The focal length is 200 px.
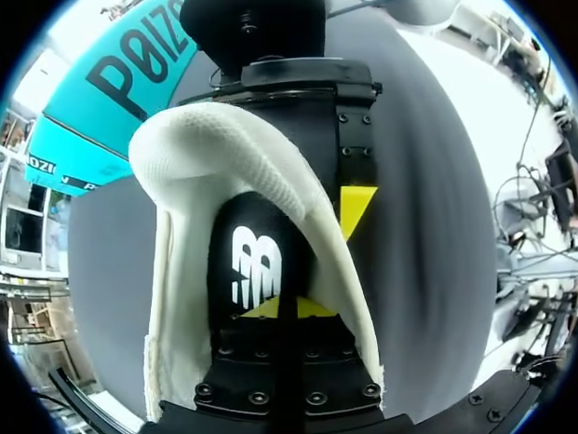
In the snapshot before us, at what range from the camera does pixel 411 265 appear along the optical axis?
0.12 meters

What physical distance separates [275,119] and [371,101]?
9.7 cm

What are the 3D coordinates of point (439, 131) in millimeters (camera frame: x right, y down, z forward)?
(148, -85, 138)

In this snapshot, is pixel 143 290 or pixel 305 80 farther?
pixel 143 290

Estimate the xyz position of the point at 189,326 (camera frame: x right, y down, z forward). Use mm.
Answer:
(-49, 53, 76)

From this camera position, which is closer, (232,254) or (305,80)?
(305,80)

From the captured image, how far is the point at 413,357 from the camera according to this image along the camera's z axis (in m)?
0.11

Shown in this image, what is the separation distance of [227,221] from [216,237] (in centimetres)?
1.1

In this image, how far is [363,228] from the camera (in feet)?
0.44

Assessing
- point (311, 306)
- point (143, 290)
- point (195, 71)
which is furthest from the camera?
point (195, 71)

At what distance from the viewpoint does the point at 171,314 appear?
65mm

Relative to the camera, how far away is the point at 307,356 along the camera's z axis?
6.2 cm

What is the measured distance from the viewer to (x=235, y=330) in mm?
76

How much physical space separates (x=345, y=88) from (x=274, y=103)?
0.175 feet

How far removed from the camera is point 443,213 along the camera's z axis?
0.413ft

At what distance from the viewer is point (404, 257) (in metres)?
0.13

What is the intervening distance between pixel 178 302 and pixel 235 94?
0.12 metres

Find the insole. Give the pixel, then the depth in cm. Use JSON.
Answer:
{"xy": [256, 263], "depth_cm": 11.4}
